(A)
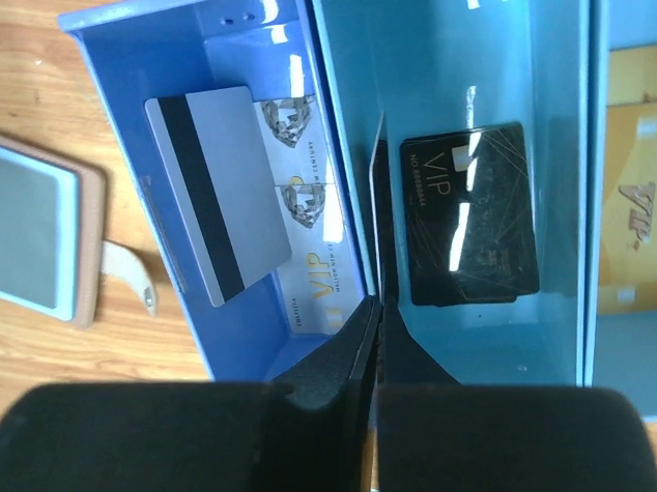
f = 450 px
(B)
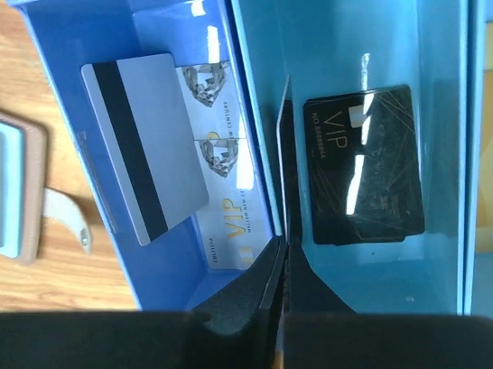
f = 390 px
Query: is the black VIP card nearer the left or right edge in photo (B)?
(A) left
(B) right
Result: B
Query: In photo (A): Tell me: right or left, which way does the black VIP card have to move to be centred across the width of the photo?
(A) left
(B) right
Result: A
